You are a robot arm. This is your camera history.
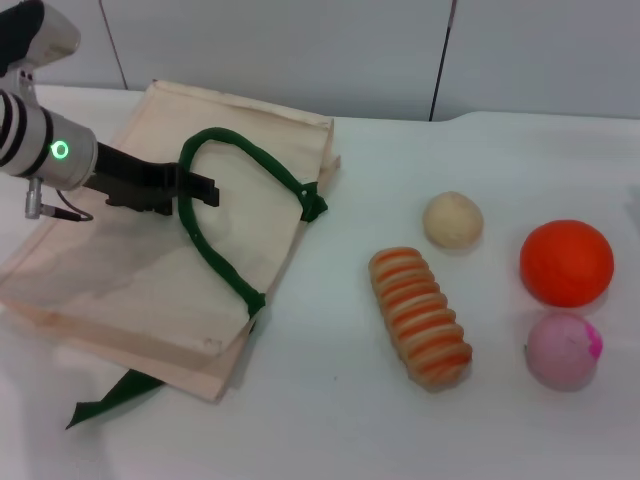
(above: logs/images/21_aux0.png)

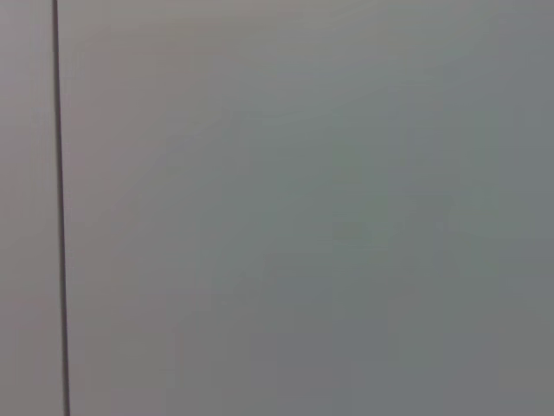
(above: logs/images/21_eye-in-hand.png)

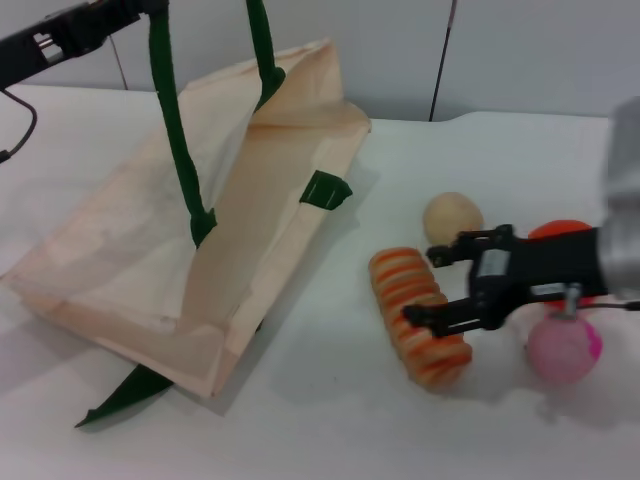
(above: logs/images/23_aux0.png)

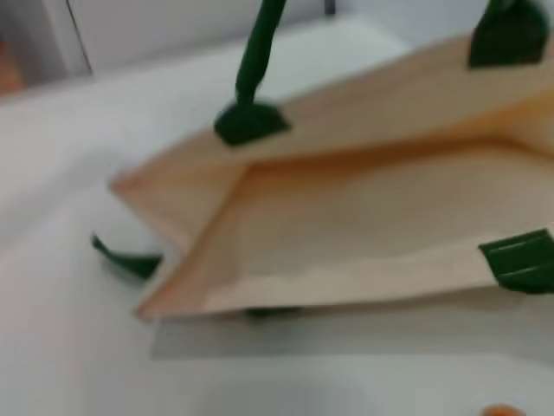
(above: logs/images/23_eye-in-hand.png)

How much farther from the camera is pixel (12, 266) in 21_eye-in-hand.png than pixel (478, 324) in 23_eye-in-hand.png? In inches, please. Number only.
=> 3
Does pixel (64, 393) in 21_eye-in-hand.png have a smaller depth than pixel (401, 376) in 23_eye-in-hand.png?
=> no
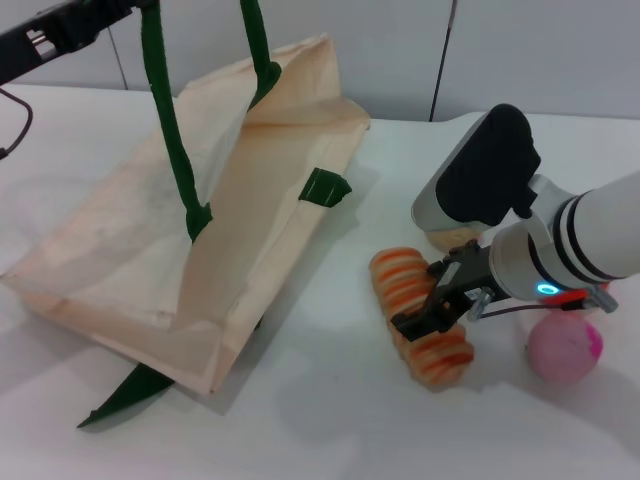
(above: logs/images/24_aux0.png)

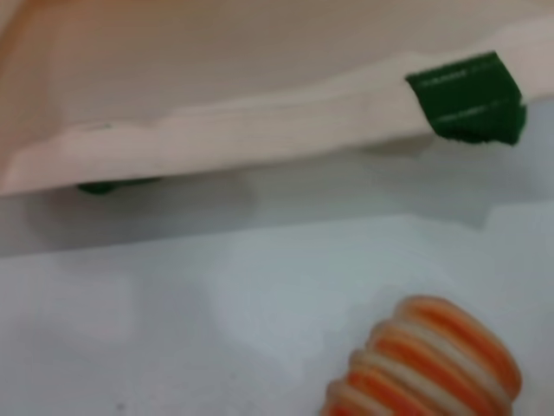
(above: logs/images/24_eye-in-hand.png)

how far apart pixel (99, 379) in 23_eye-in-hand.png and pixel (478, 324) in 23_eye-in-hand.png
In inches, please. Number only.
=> 9
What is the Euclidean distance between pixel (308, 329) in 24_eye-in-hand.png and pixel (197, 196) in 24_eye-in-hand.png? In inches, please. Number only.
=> 3
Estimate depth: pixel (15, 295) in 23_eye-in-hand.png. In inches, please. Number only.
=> 15
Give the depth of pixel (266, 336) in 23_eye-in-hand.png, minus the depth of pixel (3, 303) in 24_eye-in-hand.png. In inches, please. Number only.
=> 5
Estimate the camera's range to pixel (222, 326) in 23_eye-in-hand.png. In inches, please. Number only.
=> 14
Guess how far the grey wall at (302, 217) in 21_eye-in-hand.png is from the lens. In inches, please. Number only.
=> 14
